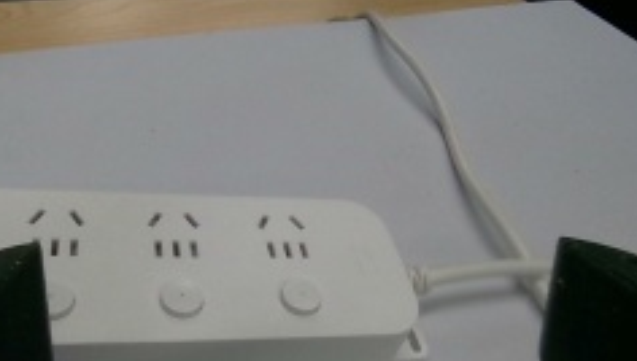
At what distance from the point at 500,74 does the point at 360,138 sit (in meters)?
0.16

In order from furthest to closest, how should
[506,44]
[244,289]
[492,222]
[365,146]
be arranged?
[506,44]
[365,146]
[492,222]
[244,289]

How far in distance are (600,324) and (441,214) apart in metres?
0.22

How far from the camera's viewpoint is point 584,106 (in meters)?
0.45

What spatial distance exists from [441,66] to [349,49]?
68 millimetres

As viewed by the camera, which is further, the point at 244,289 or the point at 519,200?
the point at 519,200

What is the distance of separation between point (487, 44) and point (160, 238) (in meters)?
0.36

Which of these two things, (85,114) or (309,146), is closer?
(85,114)

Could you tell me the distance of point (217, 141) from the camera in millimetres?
304

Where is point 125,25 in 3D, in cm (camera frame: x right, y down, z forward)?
(-13.3, -10.7, 40.0)

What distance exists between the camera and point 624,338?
0.279 ft

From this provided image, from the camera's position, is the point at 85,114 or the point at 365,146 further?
the point at 365,146

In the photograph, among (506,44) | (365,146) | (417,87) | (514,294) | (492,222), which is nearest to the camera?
(514,294)

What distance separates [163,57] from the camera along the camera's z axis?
0.35m

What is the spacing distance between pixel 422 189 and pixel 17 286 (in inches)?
10.25

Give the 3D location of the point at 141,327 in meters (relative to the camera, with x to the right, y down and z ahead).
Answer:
(-0.056, 0.046, 0.176)

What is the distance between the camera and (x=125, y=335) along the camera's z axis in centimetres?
17.2

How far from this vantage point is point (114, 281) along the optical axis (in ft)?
0.61

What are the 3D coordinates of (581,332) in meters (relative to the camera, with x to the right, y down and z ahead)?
(0.039, 0.023, 0.093)

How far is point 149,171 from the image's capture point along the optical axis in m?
0.27

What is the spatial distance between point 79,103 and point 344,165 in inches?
5.62

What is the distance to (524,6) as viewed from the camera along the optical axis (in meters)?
0.57

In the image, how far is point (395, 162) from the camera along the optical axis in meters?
0.33
